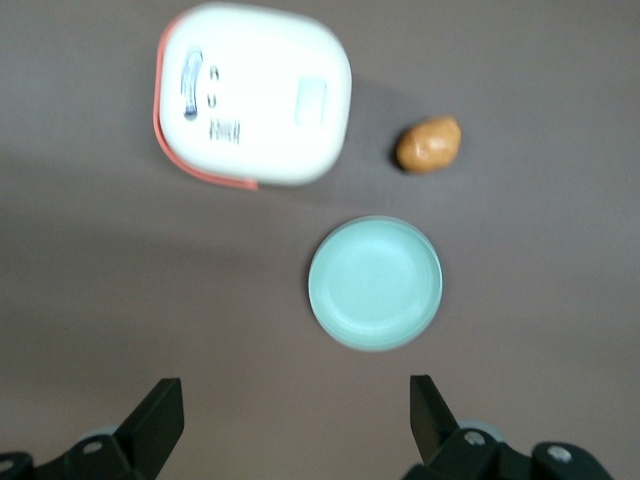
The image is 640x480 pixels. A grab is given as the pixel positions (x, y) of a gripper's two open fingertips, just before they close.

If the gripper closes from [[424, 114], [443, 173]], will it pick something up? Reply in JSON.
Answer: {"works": true}

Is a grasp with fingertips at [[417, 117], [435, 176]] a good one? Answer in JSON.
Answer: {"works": true}

